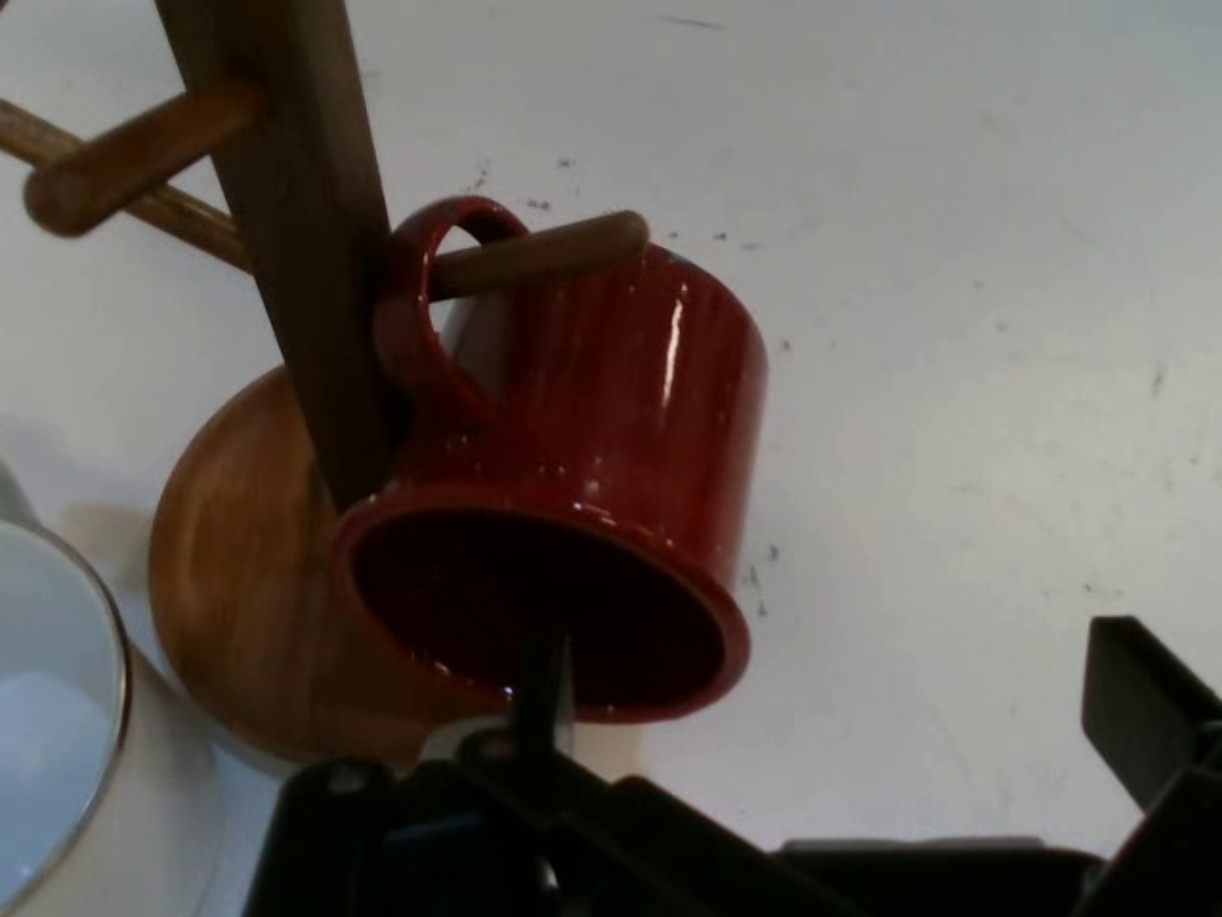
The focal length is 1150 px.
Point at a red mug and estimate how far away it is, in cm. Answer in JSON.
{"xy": [569, 478], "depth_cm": 23.7}
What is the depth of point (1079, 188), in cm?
45.5
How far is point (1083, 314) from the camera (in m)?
0.423
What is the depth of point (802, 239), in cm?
44.0
